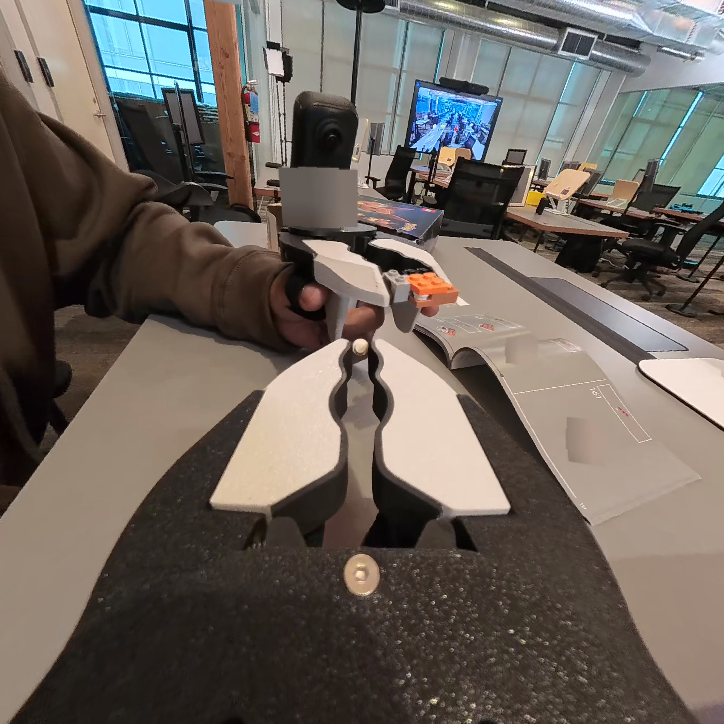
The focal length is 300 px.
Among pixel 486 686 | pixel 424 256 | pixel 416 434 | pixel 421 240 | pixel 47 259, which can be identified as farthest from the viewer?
pixel 421 240

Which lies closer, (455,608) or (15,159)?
(455,608)

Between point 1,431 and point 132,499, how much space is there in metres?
0.121

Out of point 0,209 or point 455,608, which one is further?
point 0,209

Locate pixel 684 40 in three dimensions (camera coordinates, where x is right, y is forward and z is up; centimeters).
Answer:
(463.2, 436.7, 462.1)

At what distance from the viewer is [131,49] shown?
417.3 cm

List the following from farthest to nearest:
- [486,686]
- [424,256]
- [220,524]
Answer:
[424,256]
[220,524]
[486,686]

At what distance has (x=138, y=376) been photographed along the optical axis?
0.260 m

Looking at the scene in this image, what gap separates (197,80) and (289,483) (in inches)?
263.69

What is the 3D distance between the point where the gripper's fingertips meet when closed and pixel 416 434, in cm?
7.0

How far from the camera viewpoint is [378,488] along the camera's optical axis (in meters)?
0.076

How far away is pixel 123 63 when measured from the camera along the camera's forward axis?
419.3 cm

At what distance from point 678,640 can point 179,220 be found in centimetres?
48.8

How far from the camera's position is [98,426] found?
0.215m

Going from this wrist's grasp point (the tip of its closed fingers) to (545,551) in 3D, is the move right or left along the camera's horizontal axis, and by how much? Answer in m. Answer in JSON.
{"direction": "right", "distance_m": 0.035}

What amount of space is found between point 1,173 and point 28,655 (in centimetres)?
29.8

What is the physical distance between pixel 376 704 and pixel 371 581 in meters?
0.014

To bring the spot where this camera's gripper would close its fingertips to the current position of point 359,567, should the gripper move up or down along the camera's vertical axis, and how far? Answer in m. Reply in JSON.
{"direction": "down", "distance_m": 0.043}

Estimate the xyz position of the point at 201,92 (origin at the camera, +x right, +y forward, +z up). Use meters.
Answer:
(-2.459, 4.666, 4.144)

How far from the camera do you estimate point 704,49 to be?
4.559m

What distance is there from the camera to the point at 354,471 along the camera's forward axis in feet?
0.692

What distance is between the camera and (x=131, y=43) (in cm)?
414.5

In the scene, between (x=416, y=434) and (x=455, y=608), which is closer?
(x=455, y=608)

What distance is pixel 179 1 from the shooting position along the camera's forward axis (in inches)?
161.80

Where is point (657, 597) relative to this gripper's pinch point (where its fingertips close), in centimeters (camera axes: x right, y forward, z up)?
(16.4, 2.4, -13.9)

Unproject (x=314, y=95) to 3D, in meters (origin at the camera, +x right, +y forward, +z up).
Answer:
(-0.032, 0.205, 0.180)

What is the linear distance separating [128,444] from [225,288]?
0.154 m
